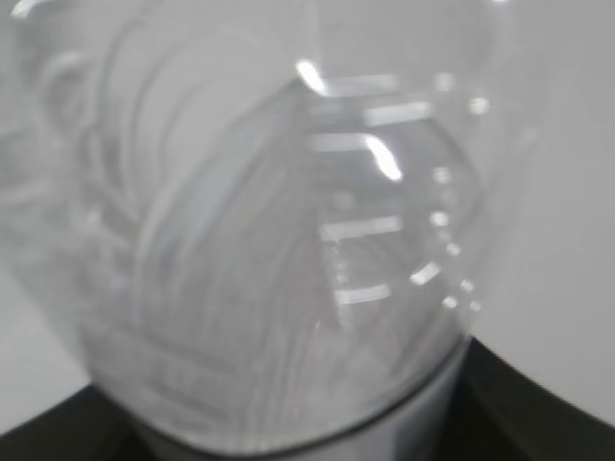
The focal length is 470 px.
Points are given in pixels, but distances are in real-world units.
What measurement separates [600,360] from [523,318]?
39 millimetres

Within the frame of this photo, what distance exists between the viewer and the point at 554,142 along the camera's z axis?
0.298 metres

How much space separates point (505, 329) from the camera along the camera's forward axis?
0.831 feet

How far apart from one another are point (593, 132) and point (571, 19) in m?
0.097

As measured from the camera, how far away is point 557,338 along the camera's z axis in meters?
0.247

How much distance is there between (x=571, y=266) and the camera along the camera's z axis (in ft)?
0.861

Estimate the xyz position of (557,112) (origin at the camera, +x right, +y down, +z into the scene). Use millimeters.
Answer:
(160, -65, 307)

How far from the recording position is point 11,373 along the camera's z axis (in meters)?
0.297

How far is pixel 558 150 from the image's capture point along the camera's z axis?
295mm

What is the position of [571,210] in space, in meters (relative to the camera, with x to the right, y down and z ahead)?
(0.152, -0.001, 0.277)

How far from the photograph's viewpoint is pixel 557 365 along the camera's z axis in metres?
0.243

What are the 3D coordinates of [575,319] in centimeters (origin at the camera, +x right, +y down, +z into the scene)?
(13.9, 5.6, 25.0)

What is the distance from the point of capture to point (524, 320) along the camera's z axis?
0.832 feet

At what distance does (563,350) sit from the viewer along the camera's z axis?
24.5 cm
